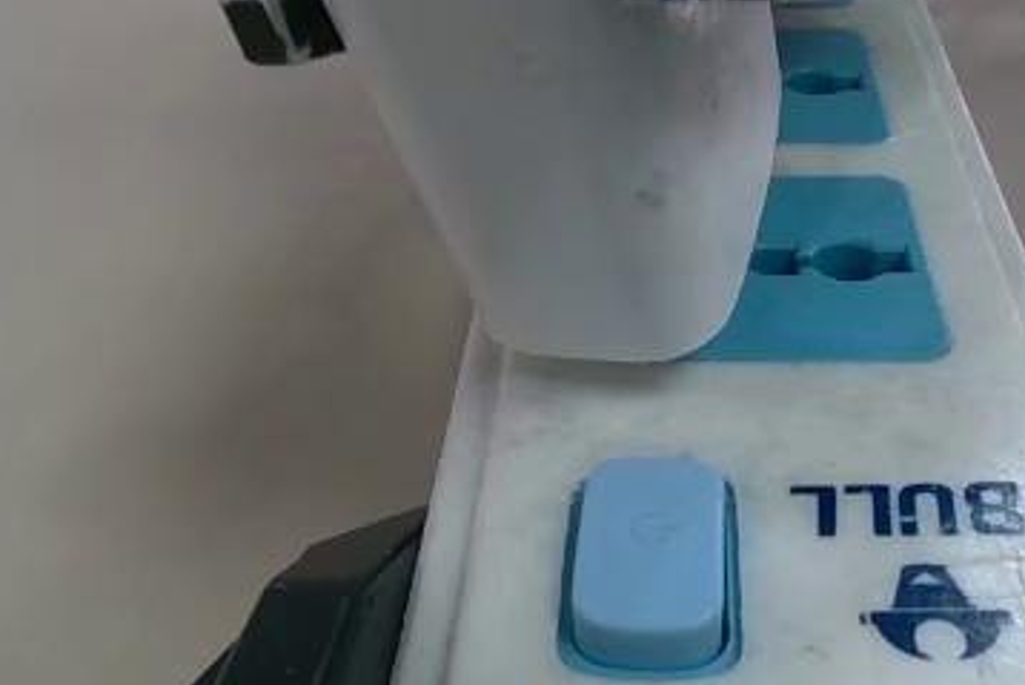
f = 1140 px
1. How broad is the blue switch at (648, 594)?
Around 0.012 m.
